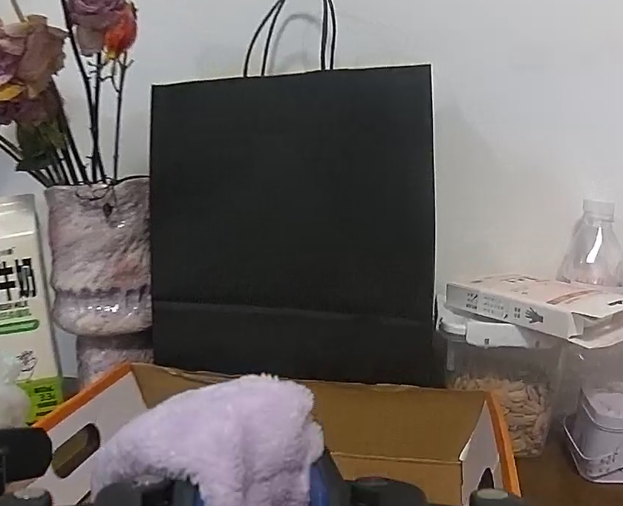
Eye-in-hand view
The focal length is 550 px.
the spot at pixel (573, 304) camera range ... 38.1 cm
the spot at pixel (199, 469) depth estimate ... 10.3 cm
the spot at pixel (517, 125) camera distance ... 50.3 cm
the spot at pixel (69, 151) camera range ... 47.2 cm
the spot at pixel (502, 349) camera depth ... 43.2 cm
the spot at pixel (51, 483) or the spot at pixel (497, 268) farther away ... the spot at pixel (497, 268)
